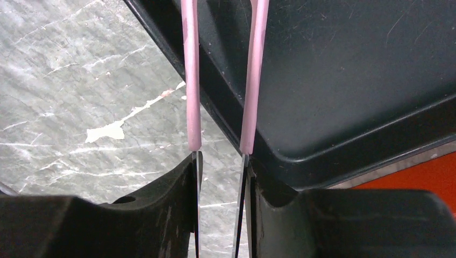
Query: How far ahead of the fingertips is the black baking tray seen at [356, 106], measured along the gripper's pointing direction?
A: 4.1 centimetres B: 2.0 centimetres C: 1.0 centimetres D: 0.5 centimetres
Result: A
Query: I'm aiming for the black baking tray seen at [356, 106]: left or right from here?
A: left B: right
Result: B
